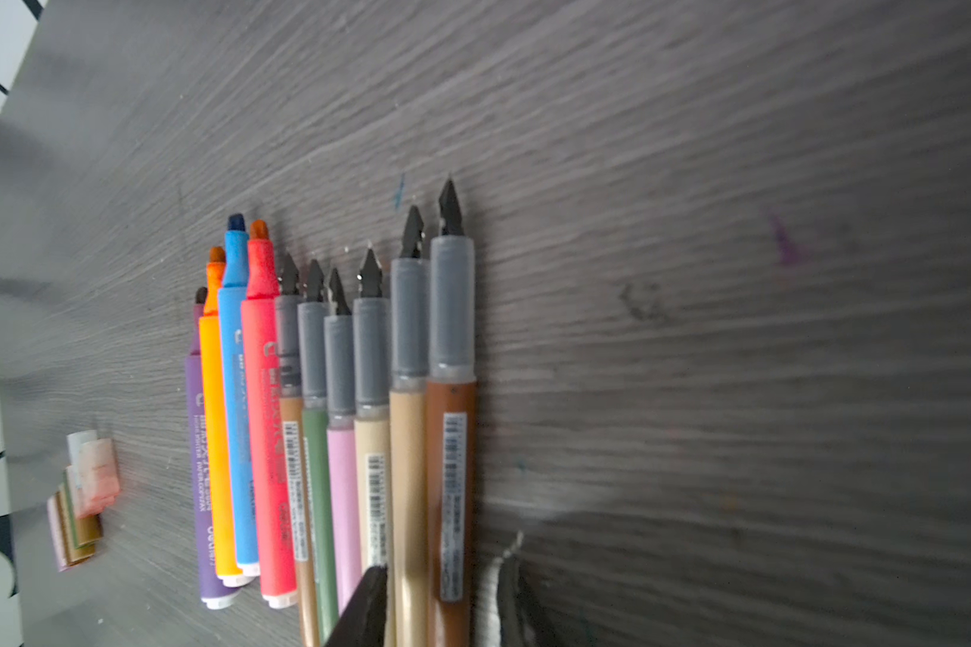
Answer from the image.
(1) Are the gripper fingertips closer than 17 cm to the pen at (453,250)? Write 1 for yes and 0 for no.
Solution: 1
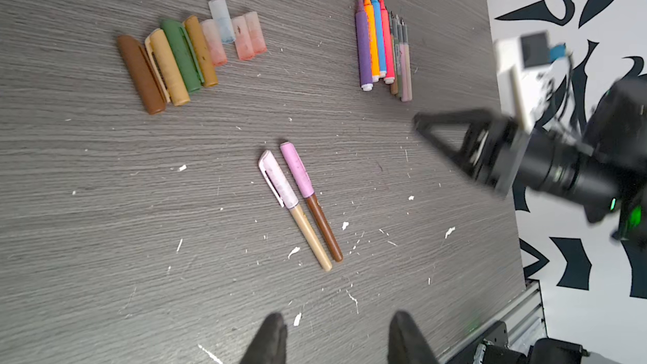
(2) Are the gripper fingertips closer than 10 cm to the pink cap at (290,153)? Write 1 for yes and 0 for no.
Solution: 0
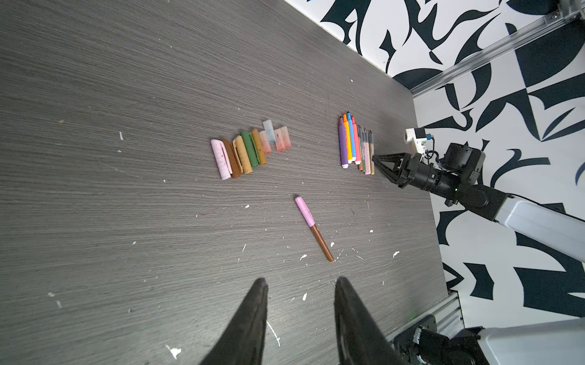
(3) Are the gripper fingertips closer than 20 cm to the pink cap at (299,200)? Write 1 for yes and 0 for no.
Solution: 0
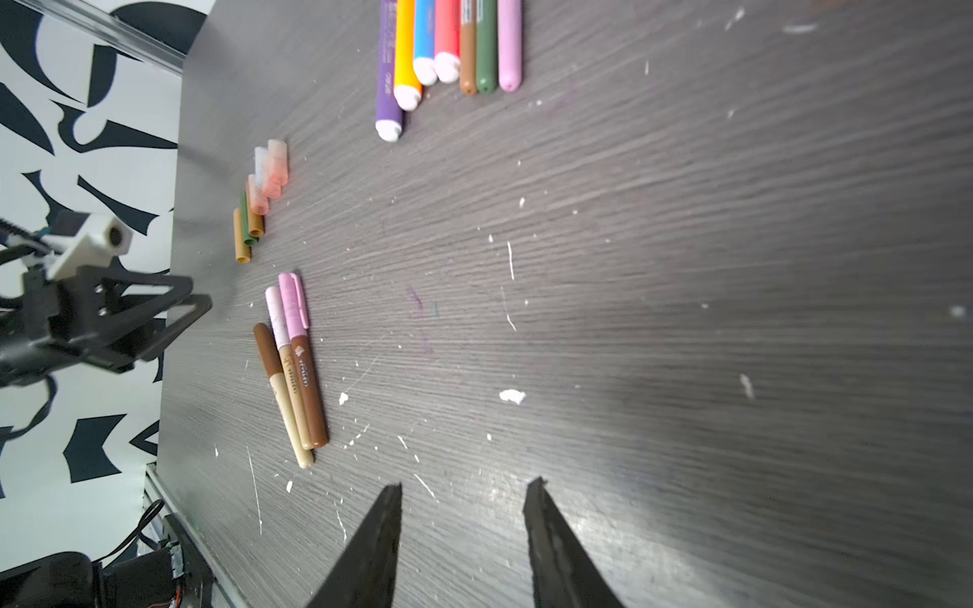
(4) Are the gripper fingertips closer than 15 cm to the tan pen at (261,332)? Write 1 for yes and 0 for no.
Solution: 0
